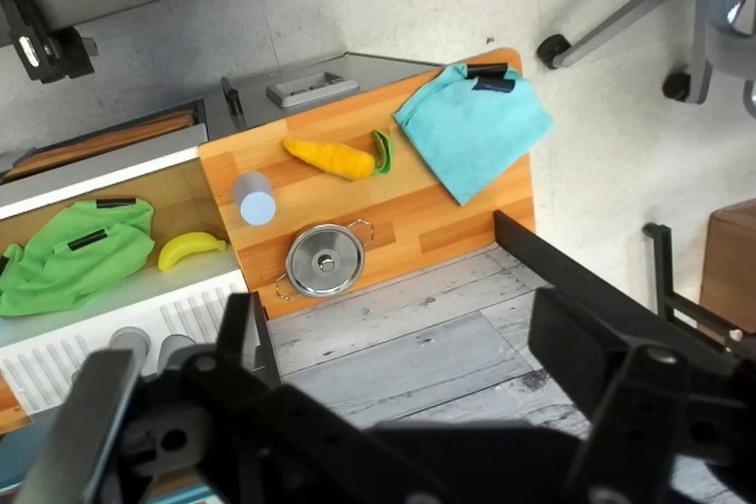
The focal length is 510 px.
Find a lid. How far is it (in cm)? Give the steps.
Pixel: (325, 260)
Edge pixels: (287, 260), (363, 260)
Apparent size = 363 - 287 = 76 px
Actual size ~ 9.8 cm
Distance = focal length * actual size / apparent size = 510 * 9.8 / 76 = 65.8 cm
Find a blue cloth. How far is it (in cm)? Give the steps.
Pixel: (471, 128)
Edge pixels: (424, 160), (523, 79)
Apparent size = sqrt((523 - 424)**2 + (160 - 79)**2) = 128 px
Actual size ~ 14.6 cm
Distance = focal length * actual size / apparent size = 510 * 14.6 / 128 = 58.2 cm
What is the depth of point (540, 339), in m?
0.149
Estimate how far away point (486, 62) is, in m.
0.598
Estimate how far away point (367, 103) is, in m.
0.595
